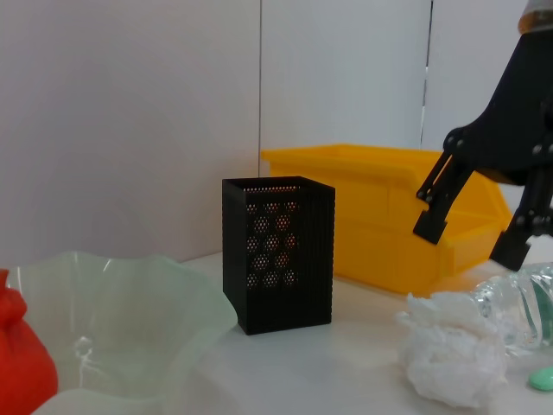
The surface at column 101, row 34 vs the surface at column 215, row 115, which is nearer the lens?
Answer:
The surface at column 101, row 34
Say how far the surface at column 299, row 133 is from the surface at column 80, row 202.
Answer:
Roughly 301 millimeters
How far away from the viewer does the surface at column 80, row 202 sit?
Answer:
Roughly 455 millimeters
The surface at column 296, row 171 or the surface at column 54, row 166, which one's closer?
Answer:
The surface at column 54, row 166
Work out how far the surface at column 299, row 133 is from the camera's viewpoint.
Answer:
Roughly 663 millimeters
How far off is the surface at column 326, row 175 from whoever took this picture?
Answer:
Roughly 499 millimeters
